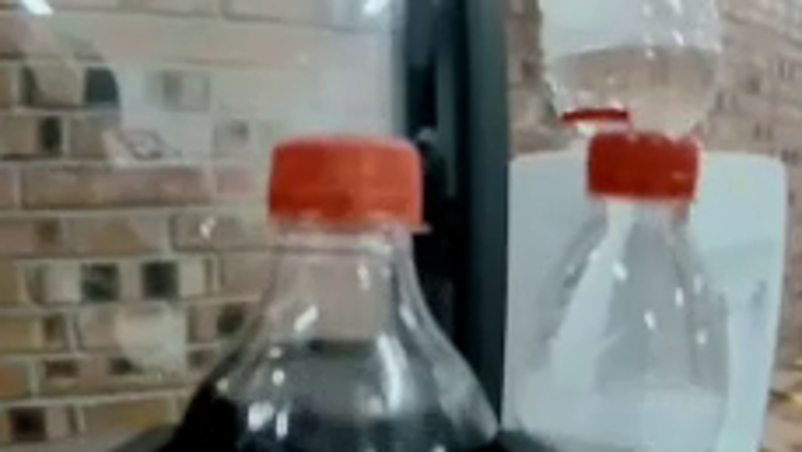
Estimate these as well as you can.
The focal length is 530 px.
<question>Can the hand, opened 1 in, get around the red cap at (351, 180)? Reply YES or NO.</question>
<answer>YES</answer>
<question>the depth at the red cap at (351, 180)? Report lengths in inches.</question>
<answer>About 3.5 in</answer>
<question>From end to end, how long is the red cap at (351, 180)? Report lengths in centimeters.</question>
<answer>About 2.6 cm</answer>
